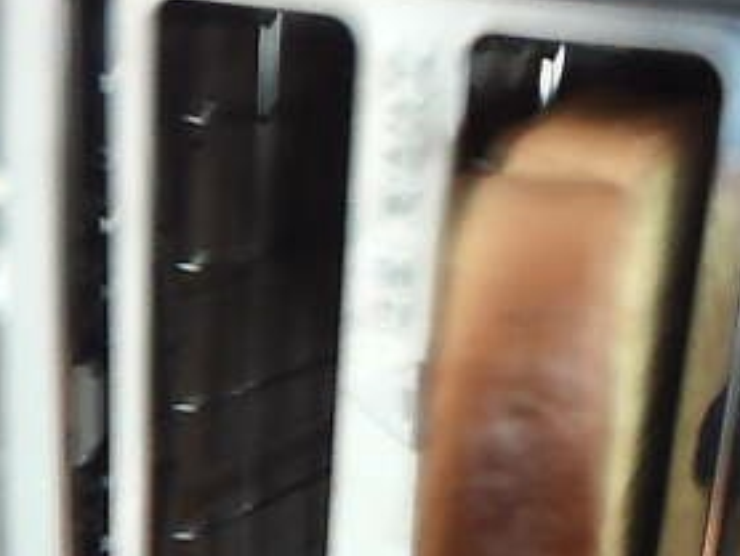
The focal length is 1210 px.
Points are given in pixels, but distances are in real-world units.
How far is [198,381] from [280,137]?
0.045m

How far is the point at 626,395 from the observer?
0.147m

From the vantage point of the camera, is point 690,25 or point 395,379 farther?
point 395,379

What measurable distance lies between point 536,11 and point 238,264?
0.081 metres

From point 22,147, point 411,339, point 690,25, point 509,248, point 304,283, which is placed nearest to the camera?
point 509,248

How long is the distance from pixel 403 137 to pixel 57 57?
0.201 feet

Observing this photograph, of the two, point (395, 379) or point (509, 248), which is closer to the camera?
point (509, 248)

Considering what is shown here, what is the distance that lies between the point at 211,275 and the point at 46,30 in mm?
45

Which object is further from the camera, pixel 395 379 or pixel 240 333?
pixel 240 333

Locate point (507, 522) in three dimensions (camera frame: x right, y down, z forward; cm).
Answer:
(1.2, 2.1, 10.3)

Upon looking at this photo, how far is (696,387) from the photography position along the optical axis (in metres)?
0.151

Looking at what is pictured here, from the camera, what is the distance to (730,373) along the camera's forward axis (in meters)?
0.148

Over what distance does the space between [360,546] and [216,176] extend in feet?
0.218

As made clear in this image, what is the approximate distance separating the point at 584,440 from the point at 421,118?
2.95 inches

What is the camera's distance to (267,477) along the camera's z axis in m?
0.233

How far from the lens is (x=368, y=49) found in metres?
0.170

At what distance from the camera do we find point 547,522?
0.338ft

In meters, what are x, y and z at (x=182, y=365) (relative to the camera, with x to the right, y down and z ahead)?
(-0.032, 0.015, 0.210)

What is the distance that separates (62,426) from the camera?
0.212m

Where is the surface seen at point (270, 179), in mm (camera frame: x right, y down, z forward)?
(-17, -17, 217)

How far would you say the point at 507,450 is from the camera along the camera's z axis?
10.3 centimetres

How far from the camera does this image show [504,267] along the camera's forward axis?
0.351ft

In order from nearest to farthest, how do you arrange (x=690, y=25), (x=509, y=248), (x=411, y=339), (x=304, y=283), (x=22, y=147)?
(x=509, y=248) < (x=690, y=25) < (x=411, y=339) < (x=22, y=147) < (x=304, y=283)
